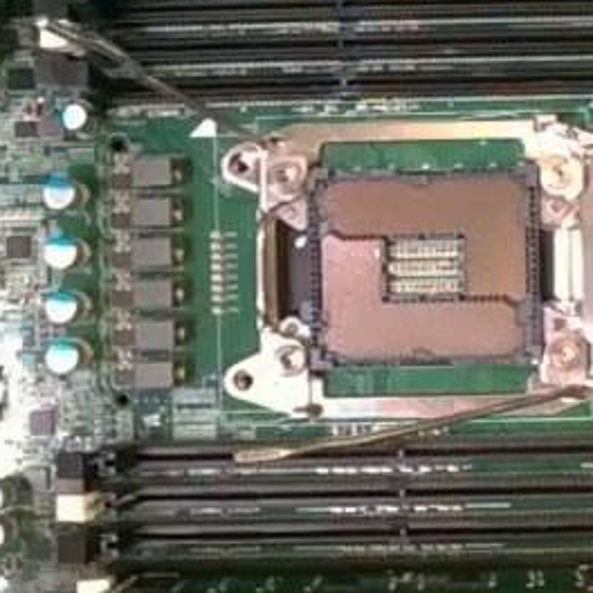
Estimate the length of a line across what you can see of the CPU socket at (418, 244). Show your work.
True size ≈ 7.7 cm
Endpoints: (416, 122), (423, 416)
Apparent size = √((423 - 416)² + (416 - 122)²) = 294 px
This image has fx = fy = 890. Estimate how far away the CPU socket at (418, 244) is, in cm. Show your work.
Distance = focal length · true size / apparent size = 890 · 7.7 / 294 = 23.3 cm
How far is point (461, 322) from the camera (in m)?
0.23
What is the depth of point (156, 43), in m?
0.23
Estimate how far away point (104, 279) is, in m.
0.23
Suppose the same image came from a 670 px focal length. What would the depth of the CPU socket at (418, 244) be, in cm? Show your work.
Distance = focal length · true size / apparent size = 670 · 7.7 / 294 = 17.5 cm
